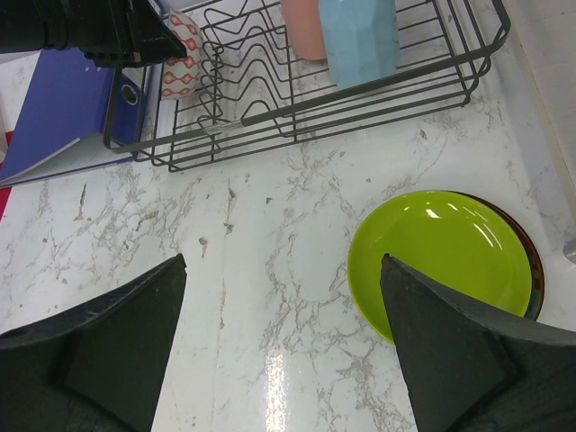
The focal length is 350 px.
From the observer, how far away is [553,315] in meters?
0.296

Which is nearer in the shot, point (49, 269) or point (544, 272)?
point (544, 272)

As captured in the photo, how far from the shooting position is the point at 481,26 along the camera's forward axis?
42.2 cm

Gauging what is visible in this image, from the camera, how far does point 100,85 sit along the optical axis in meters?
0.481

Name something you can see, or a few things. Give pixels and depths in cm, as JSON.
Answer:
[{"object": "lime-green bowl", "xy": [441, 252], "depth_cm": 32.9}, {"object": "red-and-black bowl", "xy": [532, 261], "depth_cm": 29.7}]

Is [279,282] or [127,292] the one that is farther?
[279,282]

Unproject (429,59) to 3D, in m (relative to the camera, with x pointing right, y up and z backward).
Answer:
(0.174, 0.190, -0.422)

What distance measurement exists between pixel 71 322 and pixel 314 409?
0.298m

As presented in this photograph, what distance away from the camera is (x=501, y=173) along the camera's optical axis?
35.2 cm

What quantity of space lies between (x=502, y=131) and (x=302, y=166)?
0.715 feet

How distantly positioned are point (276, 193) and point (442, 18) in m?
0.307

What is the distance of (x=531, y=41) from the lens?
1.066 ft

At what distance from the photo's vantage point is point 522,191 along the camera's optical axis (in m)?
0.340

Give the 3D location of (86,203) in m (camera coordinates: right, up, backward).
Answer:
(-0.294, 0.019, -0.513)

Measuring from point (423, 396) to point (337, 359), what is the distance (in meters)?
0.245

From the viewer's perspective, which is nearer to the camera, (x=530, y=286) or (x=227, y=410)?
(x=530, y=286)

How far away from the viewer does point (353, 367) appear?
1.076 ft

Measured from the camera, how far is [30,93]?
0.641 metres
